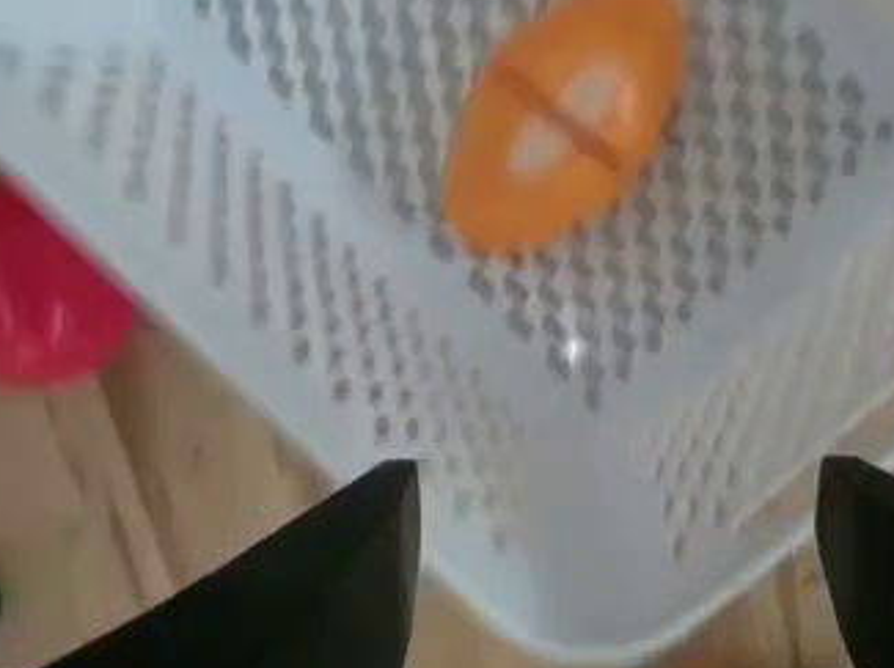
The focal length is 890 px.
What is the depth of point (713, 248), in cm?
22.9
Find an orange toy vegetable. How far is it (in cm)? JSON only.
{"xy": [579, 81], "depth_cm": 19.0}
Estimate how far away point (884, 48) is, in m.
0.214
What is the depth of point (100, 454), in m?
0.258
